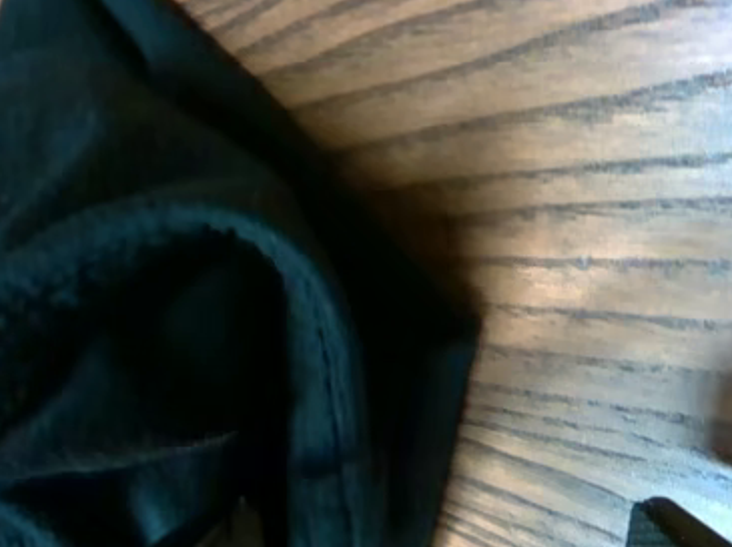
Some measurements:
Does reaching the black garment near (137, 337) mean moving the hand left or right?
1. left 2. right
1
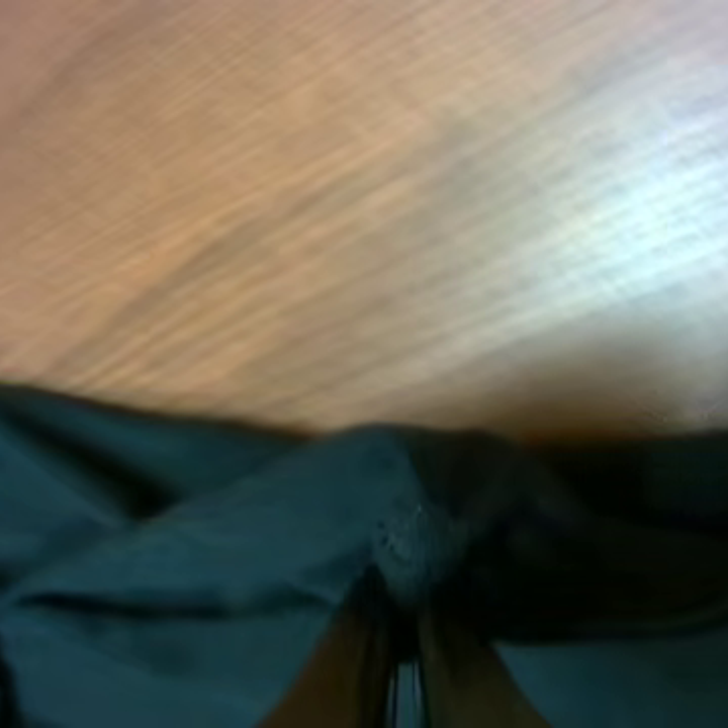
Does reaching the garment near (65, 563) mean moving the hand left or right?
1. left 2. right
1
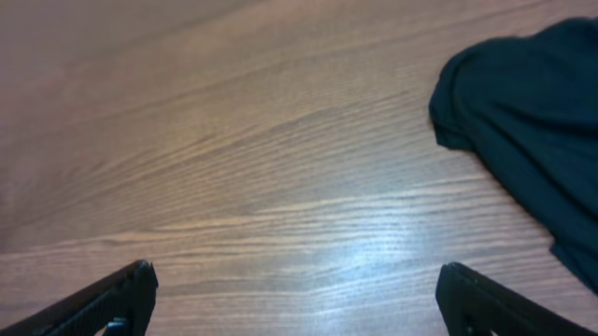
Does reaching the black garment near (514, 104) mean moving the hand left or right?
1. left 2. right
2
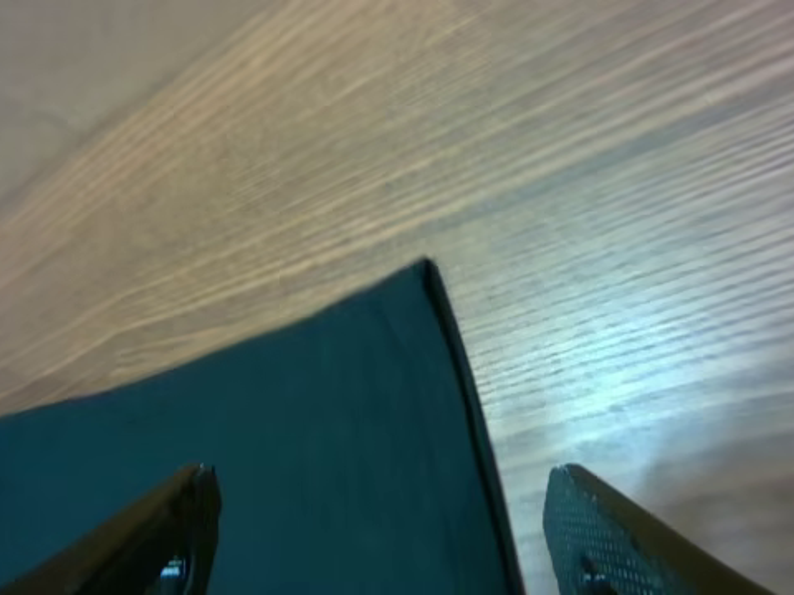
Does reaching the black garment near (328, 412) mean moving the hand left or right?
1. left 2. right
1
